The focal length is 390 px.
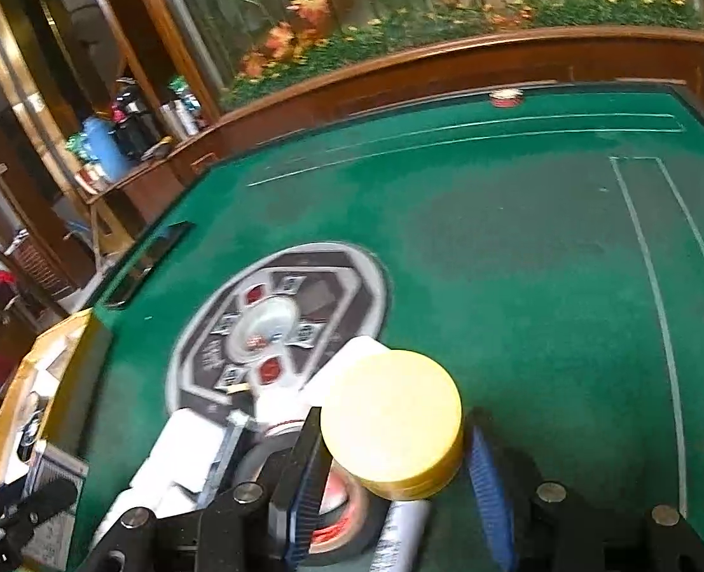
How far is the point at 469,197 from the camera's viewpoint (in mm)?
307

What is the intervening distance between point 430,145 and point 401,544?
0.390m

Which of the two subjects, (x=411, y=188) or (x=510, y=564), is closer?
(x=510, y=564)

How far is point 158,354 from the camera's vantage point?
1.071 ft

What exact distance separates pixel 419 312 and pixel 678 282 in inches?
6.46

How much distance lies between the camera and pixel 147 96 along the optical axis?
1.387 metres

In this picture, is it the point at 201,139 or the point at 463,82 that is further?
the point at 201,139

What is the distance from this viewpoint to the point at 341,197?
39.4 centimetres

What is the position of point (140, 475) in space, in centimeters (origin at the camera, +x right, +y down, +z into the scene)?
(-13.1, 10.9, 19.0)

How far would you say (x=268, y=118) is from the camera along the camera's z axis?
4.327 ft

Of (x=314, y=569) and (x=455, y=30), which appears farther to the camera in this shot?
(x=455, y=30)

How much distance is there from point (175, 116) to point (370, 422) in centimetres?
170.6

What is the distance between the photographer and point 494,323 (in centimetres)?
20.8

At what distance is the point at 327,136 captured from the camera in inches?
22.66

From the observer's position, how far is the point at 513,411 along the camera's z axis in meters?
0.166

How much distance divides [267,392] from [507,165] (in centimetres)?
27.7

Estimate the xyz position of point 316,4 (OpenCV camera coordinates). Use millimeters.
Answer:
(-142, -893, 1008)

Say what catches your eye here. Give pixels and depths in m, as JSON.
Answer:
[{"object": "yellow round tin", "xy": [392, 425], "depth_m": 0.098}]
